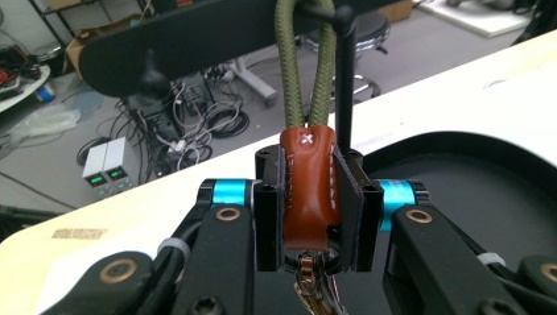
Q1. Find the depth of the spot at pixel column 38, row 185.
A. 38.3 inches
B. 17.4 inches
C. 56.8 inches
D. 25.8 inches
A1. C

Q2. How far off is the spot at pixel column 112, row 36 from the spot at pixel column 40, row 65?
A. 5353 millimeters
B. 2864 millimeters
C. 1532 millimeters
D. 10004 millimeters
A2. B

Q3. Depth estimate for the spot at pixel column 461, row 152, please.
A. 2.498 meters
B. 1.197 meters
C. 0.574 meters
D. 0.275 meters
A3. D

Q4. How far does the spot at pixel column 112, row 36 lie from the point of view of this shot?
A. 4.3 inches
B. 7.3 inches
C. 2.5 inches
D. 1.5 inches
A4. A

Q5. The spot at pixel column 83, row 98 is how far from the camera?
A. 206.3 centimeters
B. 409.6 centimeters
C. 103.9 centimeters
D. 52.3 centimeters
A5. A

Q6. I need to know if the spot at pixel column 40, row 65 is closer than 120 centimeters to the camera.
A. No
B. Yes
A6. A

